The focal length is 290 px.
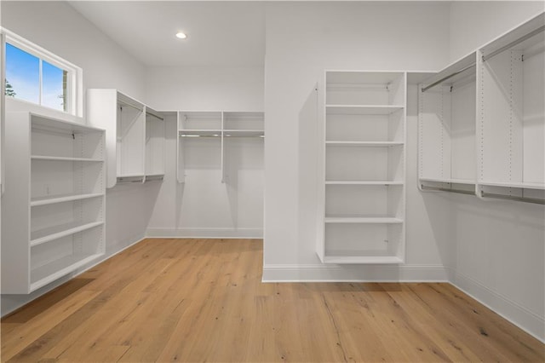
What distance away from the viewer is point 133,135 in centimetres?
398

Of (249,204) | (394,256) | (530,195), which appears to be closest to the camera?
(530,195)

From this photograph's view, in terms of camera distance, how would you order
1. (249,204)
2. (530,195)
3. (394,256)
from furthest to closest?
(249,204) > (394,256) > (530,195)

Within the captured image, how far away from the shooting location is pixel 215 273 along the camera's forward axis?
316 cm

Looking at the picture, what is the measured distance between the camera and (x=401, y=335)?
1969 millimetres

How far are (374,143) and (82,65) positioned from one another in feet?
10.6

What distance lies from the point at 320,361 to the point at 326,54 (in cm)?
263

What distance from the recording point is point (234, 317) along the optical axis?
86.7 inches

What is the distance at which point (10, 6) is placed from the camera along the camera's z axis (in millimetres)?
2408

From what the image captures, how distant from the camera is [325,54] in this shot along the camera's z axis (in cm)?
293

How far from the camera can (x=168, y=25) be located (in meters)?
3.48

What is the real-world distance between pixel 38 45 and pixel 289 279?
3.22 m

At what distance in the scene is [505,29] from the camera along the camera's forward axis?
7.41ft

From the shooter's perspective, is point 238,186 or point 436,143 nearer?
point 436,143

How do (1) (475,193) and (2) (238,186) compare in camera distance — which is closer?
(1) (475,193)

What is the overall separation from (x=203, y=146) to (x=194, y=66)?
132 cm

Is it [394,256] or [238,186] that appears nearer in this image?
[394,256]

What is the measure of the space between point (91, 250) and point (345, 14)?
3.49m

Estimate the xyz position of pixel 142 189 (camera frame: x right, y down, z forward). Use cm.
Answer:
(-207, 13, 467)

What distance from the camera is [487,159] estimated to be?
210 centimetres

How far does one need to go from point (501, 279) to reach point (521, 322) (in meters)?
0.32

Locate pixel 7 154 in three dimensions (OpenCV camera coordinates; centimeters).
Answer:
(-189, -19, 209)

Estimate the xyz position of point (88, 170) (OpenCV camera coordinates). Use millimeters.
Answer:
(-1853, -108, 2959)
